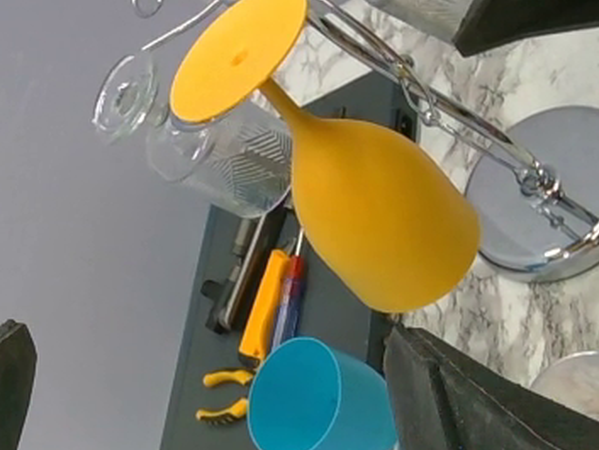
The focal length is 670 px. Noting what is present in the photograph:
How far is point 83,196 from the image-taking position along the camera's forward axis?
76.7 centimetres

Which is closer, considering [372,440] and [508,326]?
[372,440]

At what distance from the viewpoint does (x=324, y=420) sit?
48.9 centimetres

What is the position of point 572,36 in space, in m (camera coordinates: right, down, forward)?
(0.236, -0.163, 0.609)

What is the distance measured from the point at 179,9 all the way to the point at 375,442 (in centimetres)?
70.6

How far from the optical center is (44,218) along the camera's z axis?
726 millimetres

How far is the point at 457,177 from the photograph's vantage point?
63.7 centimetres

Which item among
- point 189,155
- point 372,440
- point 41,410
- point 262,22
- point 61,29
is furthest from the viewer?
point 61,29

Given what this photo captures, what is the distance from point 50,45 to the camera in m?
0.778

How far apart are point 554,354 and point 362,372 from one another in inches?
6.22

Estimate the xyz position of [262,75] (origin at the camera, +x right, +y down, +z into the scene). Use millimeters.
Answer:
(-16, -60, 273)

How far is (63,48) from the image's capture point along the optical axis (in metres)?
0.790

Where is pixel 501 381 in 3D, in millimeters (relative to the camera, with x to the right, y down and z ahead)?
(33, 26, 111)

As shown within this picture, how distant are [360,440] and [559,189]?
253 millimetres

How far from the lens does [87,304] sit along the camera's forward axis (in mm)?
738

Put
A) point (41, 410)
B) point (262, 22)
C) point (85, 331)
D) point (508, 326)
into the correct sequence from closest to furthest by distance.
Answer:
point (262, 22) → point (508, 326) → point (41, 410) → point (85, 331)

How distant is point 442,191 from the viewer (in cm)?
35.5

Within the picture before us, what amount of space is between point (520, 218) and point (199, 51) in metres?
0.328

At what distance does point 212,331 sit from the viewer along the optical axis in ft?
2.403

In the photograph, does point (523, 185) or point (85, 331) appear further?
point (85, 331)

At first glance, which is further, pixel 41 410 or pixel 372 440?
pixel 41 410

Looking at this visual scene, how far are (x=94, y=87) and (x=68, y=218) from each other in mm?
174

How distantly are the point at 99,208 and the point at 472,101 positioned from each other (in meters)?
0.430
